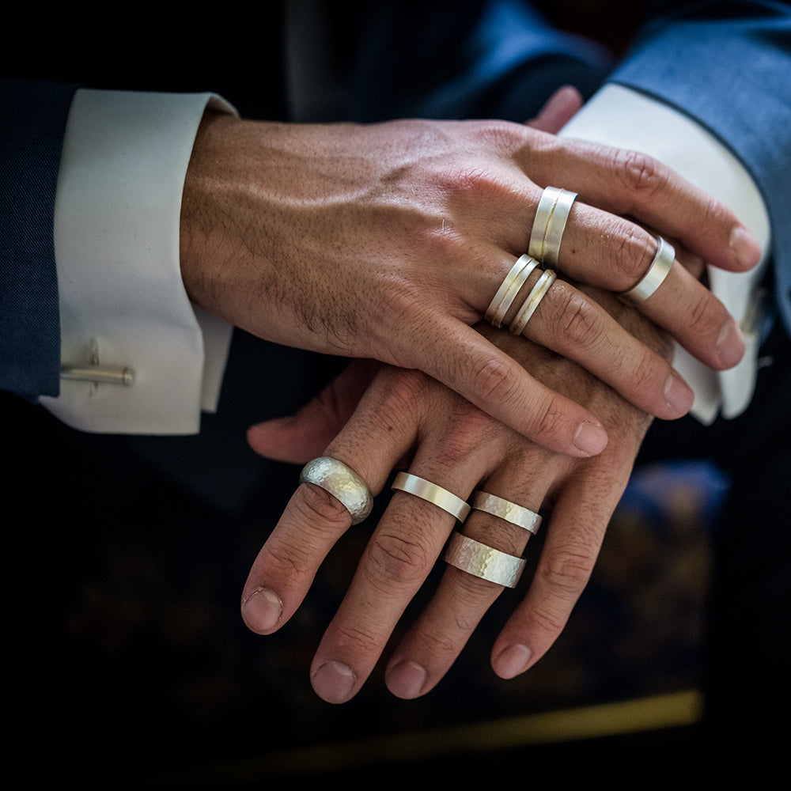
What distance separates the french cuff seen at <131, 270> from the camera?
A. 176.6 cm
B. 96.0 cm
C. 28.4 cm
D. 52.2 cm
C.
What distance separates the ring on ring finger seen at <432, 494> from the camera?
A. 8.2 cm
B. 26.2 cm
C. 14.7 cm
B.
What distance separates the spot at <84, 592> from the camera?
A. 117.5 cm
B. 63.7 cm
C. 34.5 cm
C.
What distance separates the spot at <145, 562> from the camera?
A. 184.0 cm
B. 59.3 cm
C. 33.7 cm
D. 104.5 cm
C.
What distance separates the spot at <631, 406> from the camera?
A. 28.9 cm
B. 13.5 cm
A.
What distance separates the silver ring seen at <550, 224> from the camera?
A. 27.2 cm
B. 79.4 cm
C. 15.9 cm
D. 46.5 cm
A.
